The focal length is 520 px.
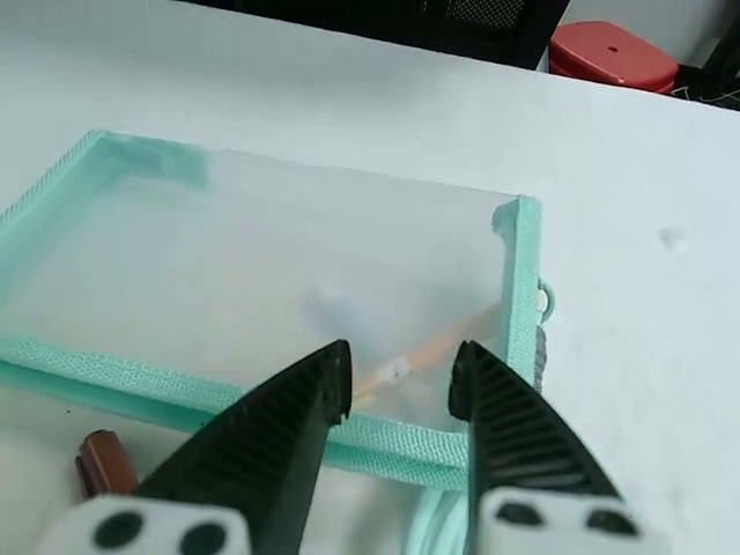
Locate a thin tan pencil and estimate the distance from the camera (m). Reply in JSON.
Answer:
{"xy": [434, 342], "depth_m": 0.232}

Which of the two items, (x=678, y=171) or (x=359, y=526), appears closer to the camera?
(x=359, y=526)

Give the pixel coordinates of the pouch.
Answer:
[515, 279]

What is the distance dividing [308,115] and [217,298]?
14.3 cm

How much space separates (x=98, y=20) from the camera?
35.1cm

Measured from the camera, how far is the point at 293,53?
35.7 cm

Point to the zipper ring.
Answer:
(544,301)

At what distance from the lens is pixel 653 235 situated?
0.973 ft

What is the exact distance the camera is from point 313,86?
1.103 ft

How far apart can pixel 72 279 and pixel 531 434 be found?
204 millimetres

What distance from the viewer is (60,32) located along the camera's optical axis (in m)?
0.335

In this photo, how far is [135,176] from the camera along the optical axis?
0.267 metres

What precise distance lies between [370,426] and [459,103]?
0.250 metres

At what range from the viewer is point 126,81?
31.0 centimetres

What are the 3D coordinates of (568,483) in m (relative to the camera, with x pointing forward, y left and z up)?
(0.084, -0.030, -0.033)

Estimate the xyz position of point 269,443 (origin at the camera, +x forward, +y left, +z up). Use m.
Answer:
(0.096, 0.020, -0.030)

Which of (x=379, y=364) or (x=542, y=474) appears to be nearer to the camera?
(x=542, y=474)

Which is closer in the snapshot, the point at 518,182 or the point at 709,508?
the point at 709,508

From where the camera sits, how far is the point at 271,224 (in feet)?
0.842

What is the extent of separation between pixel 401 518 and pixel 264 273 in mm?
119
